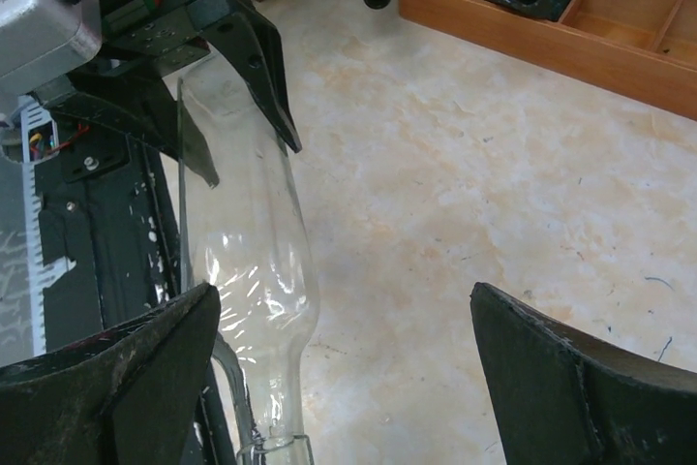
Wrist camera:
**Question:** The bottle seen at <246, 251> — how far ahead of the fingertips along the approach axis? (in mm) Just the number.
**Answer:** 41

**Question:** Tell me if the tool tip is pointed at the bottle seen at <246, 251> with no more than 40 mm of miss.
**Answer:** No.

